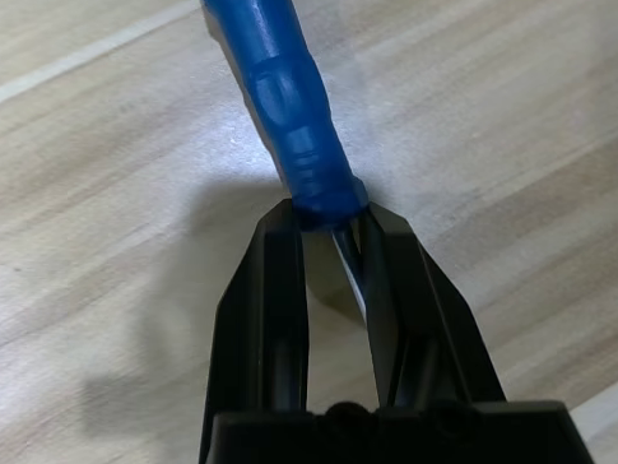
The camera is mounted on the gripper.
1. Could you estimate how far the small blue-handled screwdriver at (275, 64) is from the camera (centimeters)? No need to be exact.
13 cm
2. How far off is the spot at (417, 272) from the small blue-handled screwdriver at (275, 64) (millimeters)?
65 mm
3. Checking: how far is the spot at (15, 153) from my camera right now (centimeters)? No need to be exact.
14 cm
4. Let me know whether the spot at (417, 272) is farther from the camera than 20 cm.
No
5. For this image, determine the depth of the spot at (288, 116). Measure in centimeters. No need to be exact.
13 cm
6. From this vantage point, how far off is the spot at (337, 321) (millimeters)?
153 mm
